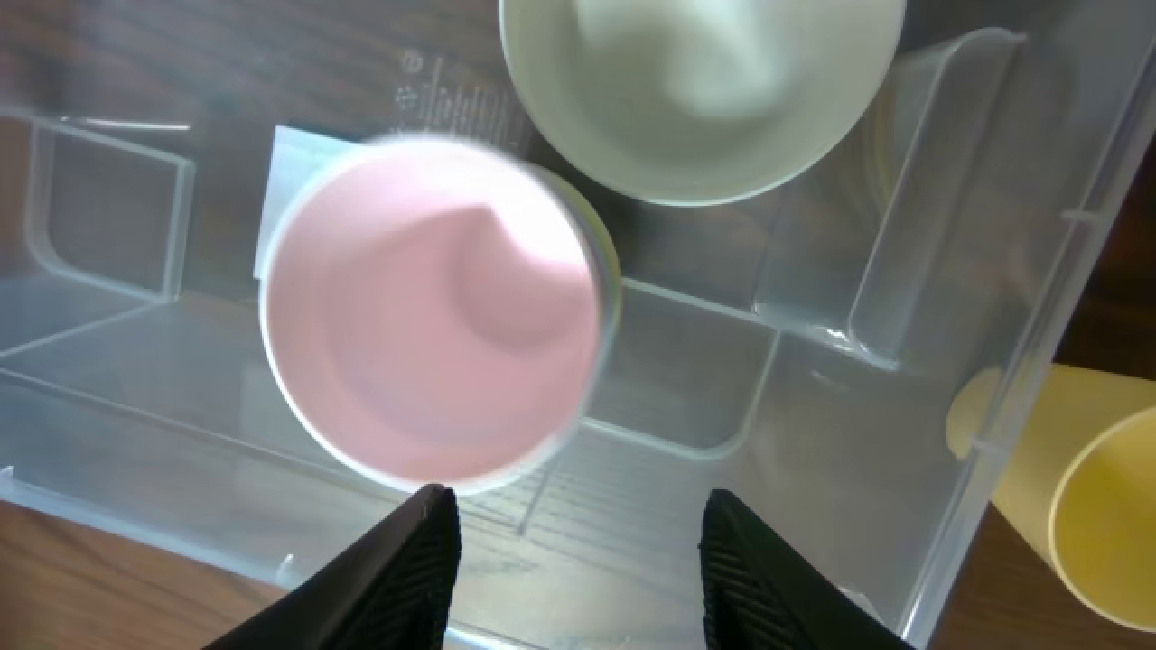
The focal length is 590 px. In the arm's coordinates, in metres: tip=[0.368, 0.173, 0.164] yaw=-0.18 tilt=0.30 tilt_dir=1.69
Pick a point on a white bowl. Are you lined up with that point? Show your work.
White bowl: at (692, 96)
Where the gripper would land: (609, 347)
Gap right in the image ~ 0.031 m
Gap up in the image ~ 0.102 m
Image right, in the arm's axes = (cos(yaw), sin(yaw)) = (cos(-0.18), sin(-0.18)) = (0.984, -0.179)
Image up, in the arm's axes = (-sin(yaw), cos(yaw)) = (0.179, 0.984)
Move = gap right * image right + gap up * image up = 0.031 * (0.984, -0.179) + 0.102 * (0.179, 0.984) = (0.049, 0.095) m
New position = tip + move = (0.368, 0.173) + (0.049, 0.095) = (0.417, 0.268) m
Distance to move = sqrt(0.049**2 + 0.095**2) = 0.107 m
Lined up (within 0.02 m)? 0.107 >= 0.02, so no
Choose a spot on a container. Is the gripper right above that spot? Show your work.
Container: at (158, 448)
Where the gripper would land: (609, 347)
Gap right in the image ~ -0.232 m
Gap up in the image ~ -0.059 m
Image right, in the arm's axes = (cos(yaw), sin(yaw)) = (cos(-0.18), sin(-0.18)) = (0.984, -0.179)
Image up, in the arm's axes = (-sin(yaw), cos(yaw)) = (0.179, 0.984)
Move = gap right * image right + gap up * image up = -0.232 * (0.984, -0.179) + (-0.059) * (0.179, 0.984) = (-0.239, -0.017) m
New position = tip + move = (0.368, 0.173) + (-0.239, -0.017) = (0.129, 0.156) m
Distance to move = sqrt((-0.239)**2 + (-0.017)**2) = 0.240 m
Lined up (within 0.02 m)? 0.240 >= 0.02, so no
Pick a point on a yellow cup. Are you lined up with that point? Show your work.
Yellow cup: at (1093, 481)
Where the gripper would land: (609, 347)
Gap right in the image ~ 0.193 m
Gap up in the image ~ -0.046 m
Image right, in the arm's axes = (cos(yaw), sin(yaw)) = (cos(-0.18), sin(-0.18)) = (0.984, -0.179)
Image up, in the arm's axes = (-sin(yaw), cos(yaw)) = (0.179, 0.984)
Move = gap right * image right + gap up * image up = 0.193 * (0.984, -0.179) + (-0.046) * (0.179, 0.984) = (0.182, -0.080) m
New position = tip + move = (0.368, 0.173) + (0.182, -0.080) = (0.550, 0.093) m
Distance to move = sqrt(0.182**2 + (-0.080)**2) = 0.199 m
Lined up (within 0.02 m)? 0.199 >= 0.02, so no
